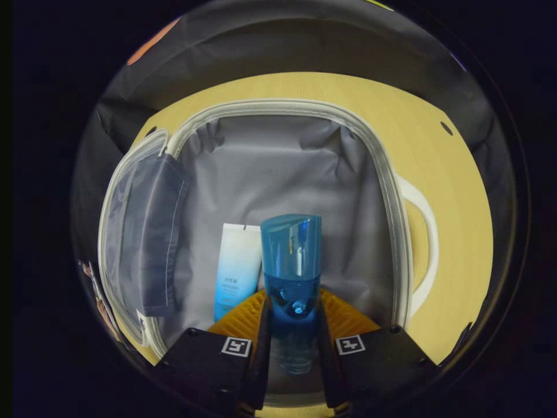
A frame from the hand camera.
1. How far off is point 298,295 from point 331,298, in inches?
The distance is about 1.2 in.
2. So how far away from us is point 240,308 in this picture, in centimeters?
10.4 cm from the camera.
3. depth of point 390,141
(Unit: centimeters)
Approximately 26.8 cm.
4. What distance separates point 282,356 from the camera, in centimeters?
Roughly 9.6 cm from the viewpoint.
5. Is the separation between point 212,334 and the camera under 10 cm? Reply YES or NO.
YES
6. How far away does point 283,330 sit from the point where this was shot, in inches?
It's roughly 3.9 in from the lens.
